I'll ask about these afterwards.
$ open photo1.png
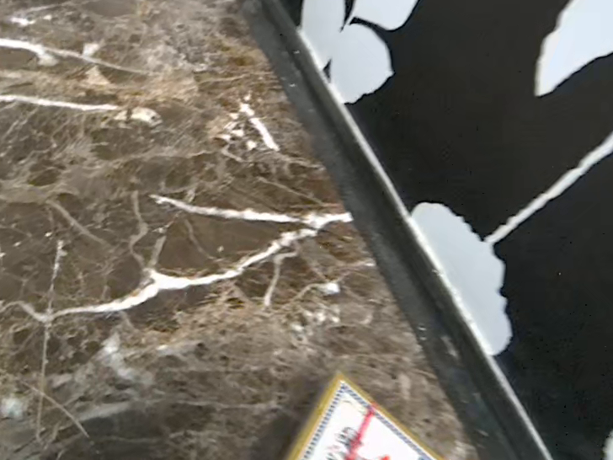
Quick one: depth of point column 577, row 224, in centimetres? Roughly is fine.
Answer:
35 centimeters
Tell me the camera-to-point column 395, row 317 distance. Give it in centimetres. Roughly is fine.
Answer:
30 centimeters
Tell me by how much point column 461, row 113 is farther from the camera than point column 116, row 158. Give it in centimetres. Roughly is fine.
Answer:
12 centimeters
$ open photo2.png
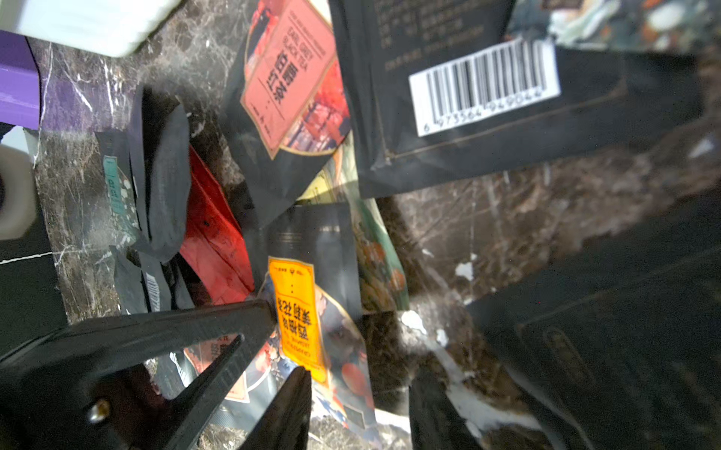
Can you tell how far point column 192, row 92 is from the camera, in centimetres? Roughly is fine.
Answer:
15 centimeters
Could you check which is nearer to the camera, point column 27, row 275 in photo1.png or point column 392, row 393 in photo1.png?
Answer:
point column 27, row 275 in photo1.png
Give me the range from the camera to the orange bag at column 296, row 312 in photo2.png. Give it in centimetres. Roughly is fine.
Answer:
11 centimeters
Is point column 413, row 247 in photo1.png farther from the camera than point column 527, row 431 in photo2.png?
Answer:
yes
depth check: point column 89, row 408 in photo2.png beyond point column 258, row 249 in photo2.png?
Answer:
no
